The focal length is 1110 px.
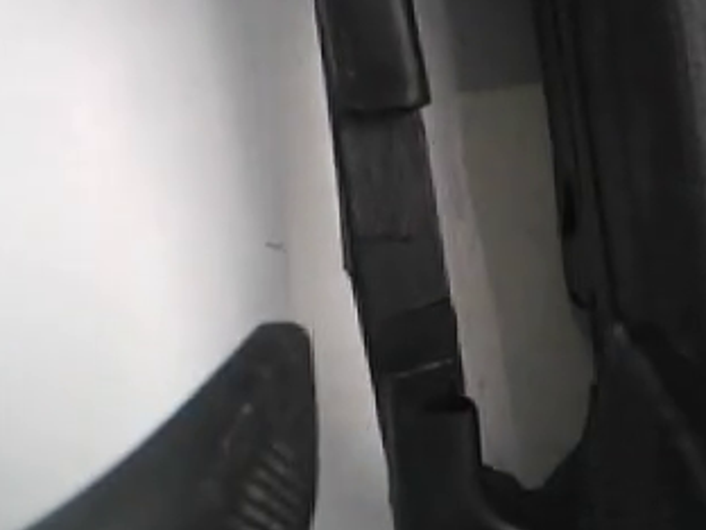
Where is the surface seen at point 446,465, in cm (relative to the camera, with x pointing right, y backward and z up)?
(1.5, -17.8, -3.1)

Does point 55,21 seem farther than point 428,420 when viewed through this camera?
Yes

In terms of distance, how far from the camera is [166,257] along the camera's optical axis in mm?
212

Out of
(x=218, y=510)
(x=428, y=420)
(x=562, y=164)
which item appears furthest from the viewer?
(x=562, y=164)

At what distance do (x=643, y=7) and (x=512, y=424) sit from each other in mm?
94

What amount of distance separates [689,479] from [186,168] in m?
0.138

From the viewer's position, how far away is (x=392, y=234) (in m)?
0.178

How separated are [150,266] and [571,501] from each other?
87mm

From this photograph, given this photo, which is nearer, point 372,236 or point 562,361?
point 372,236

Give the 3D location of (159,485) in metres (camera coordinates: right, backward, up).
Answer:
(-0.014, -0.086, -0.016)

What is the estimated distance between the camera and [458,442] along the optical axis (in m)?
0.177

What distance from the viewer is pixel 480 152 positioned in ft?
0.697

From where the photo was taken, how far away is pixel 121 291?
212 mm

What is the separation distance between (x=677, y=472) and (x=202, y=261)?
13.4cm

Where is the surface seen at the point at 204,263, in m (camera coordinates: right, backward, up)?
(-0.028, -0.213, 0.000)

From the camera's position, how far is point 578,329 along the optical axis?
21.9 cm

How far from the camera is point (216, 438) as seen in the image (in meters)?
0.093

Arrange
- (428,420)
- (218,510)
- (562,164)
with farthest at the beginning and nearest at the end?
(562,164), (428,420), (218,510)

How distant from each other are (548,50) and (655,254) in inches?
1.88

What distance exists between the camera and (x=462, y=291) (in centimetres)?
21.7

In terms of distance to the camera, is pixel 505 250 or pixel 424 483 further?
pixel 505 250

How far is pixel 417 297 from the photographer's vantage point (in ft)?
0.591
